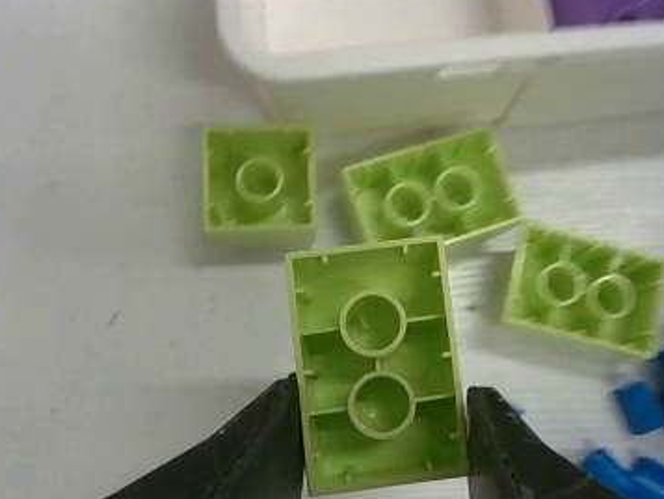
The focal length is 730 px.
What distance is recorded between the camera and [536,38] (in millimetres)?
185

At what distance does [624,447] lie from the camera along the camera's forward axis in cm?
22.0

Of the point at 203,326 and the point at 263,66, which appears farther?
the point at 203,326

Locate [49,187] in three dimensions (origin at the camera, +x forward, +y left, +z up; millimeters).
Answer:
(235, 85, 18)

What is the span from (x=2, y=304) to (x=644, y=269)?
0.193 m

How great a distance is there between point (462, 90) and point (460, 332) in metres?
0.074

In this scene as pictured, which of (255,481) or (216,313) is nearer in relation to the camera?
(255,481)

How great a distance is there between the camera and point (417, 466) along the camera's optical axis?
14.0 centimetres

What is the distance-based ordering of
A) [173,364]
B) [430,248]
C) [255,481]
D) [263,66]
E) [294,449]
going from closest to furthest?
[255,481], [294,449], [430,248], [263,66], [173,364]

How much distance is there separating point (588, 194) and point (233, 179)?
116 mm

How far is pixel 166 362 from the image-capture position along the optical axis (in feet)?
0.732

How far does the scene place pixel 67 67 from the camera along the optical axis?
245mm

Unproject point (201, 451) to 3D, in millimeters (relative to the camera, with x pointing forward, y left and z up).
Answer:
(104, 18, -29)

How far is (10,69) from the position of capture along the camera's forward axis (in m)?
0.244

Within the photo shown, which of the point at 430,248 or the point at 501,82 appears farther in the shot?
the point at 501,82

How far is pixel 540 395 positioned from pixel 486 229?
57 mm

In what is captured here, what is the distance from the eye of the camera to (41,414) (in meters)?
0.219

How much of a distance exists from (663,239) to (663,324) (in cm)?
3.0

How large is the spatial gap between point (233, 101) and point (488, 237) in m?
0.093

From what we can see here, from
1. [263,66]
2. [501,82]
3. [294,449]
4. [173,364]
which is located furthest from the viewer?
[173,364]

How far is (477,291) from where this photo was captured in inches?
9.09

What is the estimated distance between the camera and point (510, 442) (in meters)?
0.102

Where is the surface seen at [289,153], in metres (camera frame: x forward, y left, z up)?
(0.221, 0.012, 0.028)
